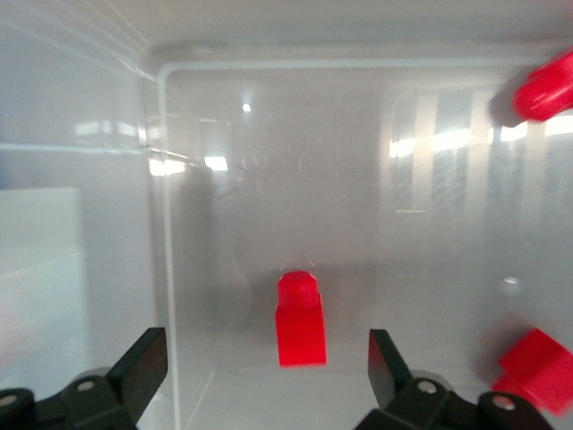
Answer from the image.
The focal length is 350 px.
fingertip plane to the red block located at (299, 317) - 52 millimetres
the red block located at (299, 317) L/R - right
